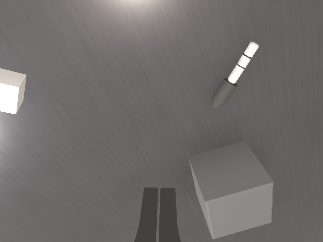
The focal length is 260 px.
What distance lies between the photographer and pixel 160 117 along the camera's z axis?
7.95 inches

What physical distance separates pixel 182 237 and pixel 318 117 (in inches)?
7.48

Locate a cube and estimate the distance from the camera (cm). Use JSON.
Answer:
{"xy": [12, 90], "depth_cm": 15.1}

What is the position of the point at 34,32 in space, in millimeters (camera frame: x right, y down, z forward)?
(-74, -51, 153)

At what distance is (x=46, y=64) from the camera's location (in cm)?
16.5

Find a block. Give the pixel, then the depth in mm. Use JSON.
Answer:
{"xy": [232, 189], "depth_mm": 192}

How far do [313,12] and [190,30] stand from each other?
0.084m

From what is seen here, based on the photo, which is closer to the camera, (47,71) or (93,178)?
(47,71)

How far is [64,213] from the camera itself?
0.802 feet

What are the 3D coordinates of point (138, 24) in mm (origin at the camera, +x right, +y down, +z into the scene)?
(-14, -58, 161)

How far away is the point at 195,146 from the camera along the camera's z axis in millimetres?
224

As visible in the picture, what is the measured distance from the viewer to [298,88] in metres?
0.209

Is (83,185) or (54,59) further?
(83,185)

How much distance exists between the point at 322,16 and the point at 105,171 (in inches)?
7.80

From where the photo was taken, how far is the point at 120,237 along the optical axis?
280mm

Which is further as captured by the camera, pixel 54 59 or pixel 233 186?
pixel 233 186

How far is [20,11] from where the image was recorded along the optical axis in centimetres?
14.6

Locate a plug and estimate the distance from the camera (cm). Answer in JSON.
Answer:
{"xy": [229, 81], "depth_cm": 18.6}

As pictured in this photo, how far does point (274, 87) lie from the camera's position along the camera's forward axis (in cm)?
20.4

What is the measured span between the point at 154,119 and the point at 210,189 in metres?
0.067
